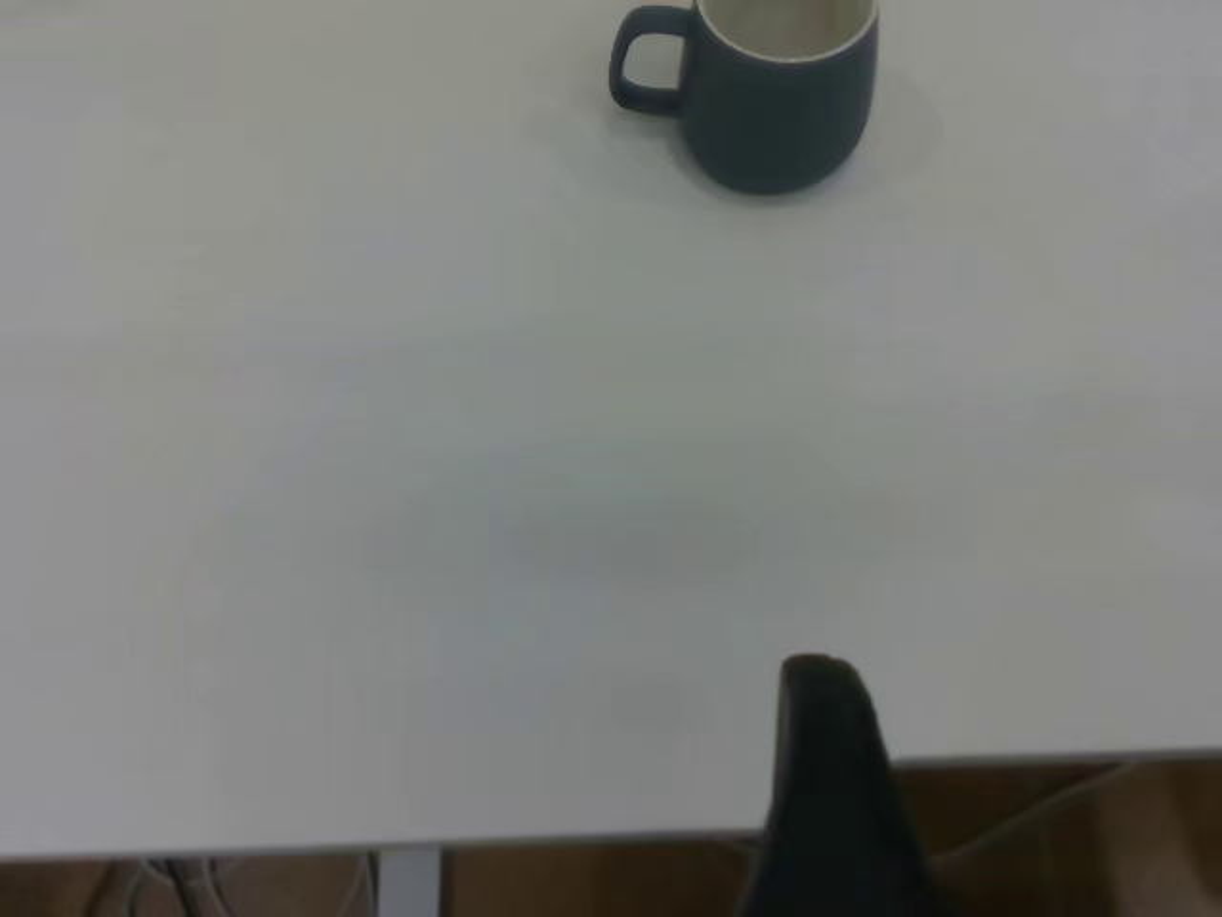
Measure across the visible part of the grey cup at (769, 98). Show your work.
Physical size: about 12.8 cm
Endpoints: (611, 98), (871, 98)
Size in pixels = 871 - 611 = 260 px
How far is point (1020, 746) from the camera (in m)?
0.460
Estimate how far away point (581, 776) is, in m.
0.455
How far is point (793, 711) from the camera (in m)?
0.115
